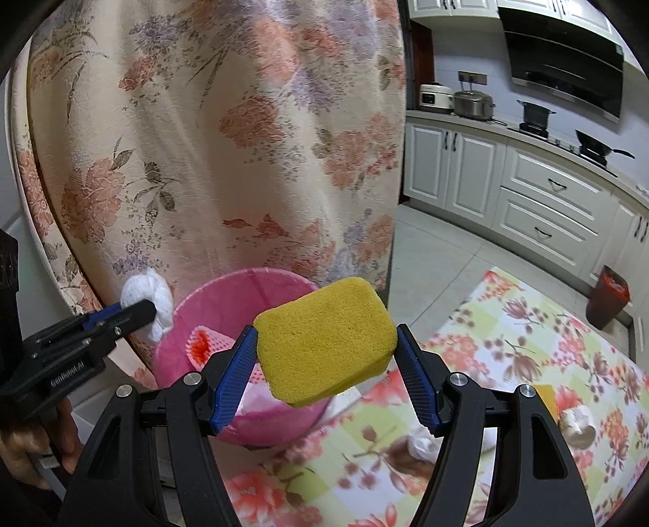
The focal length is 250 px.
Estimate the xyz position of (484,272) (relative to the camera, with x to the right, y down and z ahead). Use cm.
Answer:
(93.3, 2.5, 126.1)

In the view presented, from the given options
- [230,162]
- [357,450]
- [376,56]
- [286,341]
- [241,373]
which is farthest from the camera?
[376,56]

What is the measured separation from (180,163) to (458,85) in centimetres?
220.0

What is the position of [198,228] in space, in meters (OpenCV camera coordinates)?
(-0.180, -0.056, 0.317)

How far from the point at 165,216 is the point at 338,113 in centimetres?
30.7

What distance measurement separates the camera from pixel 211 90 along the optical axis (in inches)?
8.97

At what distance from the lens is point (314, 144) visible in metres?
0.353

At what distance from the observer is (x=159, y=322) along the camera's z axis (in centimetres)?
15.8

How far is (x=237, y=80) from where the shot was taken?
225 mm

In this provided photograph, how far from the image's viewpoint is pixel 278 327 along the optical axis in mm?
119

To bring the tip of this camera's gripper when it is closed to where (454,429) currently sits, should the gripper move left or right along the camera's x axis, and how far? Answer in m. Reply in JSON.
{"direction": "right", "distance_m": 0.033}

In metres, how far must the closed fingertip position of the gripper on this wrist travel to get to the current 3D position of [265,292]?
0.268

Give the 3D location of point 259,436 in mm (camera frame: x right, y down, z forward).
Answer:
(-62, 156, 188)

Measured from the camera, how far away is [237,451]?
0.786 ft

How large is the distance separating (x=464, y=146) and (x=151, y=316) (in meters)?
1.717

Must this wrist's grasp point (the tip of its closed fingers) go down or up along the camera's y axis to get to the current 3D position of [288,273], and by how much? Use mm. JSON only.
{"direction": "up", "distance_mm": 29}

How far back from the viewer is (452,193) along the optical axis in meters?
1.538

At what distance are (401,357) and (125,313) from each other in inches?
6.89

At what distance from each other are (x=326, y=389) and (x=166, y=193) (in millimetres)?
303

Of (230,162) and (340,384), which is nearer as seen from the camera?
(340,384)

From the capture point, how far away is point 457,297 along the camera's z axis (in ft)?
3.758

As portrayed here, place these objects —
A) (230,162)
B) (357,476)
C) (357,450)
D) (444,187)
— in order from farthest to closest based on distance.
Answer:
(444,187) > (230,162) > (357,450) > (357,476)

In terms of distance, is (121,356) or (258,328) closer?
(258,328)

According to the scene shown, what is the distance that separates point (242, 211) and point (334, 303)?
268 mm

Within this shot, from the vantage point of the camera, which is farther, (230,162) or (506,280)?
(506,280)

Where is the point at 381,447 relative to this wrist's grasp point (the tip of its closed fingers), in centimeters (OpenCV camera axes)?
(6.0, 16.0, 8.7)

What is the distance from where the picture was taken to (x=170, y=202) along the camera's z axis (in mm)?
275
